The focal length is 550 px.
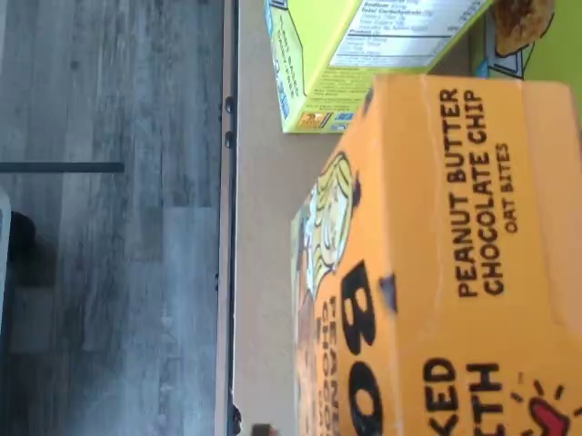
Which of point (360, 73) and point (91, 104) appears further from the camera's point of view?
point (91, 104)

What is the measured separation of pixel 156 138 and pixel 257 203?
80.4 centimetres

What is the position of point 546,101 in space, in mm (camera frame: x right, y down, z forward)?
(57, -29, 127)

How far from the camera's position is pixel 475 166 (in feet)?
0.398

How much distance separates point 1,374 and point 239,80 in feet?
2.683

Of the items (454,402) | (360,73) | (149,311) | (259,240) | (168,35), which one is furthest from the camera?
(168,35)

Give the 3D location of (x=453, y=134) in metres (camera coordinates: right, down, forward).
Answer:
(0.034, -0.021, 0.122)

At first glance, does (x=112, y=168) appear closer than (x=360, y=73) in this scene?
No

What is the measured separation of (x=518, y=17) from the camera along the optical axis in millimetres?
254

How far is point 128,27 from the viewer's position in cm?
105.9

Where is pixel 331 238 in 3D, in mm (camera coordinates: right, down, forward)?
(10, 3, 163)

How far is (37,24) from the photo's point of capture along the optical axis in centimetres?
103.6

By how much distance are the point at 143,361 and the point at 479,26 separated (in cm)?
80.0

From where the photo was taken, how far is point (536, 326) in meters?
0.115

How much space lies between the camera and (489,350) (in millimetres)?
113

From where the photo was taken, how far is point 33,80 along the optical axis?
1010 mm

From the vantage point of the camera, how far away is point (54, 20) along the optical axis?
3.417 ft

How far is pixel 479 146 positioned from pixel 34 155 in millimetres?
1002

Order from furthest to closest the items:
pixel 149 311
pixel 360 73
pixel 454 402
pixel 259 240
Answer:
pixel 149 311 > pixel 259 240 > pixel 360 73 > pixel 454 402

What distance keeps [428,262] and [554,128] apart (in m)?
0.045

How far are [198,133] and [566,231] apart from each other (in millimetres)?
963

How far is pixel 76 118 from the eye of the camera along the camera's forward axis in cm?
100.4
